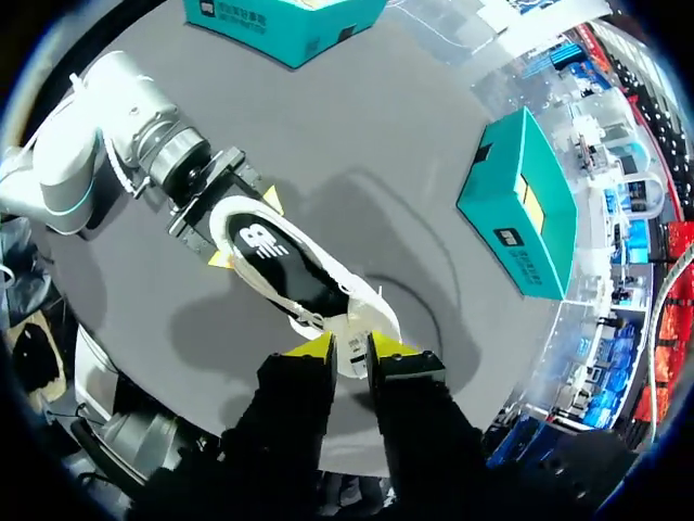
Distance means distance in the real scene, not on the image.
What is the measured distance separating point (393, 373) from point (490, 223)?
0.41m

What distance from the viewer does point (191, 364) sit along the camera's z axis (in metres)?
0.25

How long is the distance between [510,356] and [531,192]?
1.621 feet

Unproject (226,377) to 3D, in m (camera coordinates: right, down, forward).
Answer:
(-0.190, 0.192, 0.270)

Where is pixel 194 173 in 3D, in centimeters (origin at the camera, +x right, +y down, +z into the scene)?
(-15.1, -7.4, 17.4)

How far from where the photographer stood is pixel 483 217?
0.39 meters

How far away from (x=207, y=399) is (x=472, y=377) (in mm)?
561

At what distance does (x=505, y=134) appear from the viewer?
1.230 feet

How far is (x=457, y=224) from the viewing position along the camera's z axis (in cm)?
41.5

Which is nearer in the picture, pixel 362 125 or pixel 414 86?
pixel 362 125

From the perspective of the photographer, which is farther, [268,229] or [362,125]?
[362,125]

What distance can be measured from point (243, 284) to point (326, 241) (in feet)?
0.44

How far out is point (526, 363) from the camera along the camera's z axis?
21.58 inches

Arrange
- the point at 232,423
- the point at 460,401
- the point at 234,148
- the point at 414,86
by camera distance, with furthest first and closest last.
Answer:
the point at 460,401, the point at 414,86, the point at 232,423, the point at 234,148

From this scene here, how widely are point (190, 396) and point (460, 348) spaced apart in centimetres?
52.4

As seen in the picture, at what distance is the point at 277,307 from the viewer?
30.0cm

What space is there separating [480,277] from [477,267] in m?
0.03

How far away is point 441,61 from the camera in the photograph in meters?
0.43

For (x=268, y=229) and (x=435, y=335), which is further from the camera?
(x=435, y=335)

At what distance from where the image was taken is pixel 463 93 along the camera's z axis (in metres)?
0.45

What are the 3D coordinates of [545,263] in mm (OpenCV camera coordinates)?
(394, 27, 344)

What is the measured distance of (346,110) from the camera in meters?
0.34

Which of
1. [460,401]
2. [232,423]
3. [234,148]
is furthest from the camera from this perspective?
[460,401]
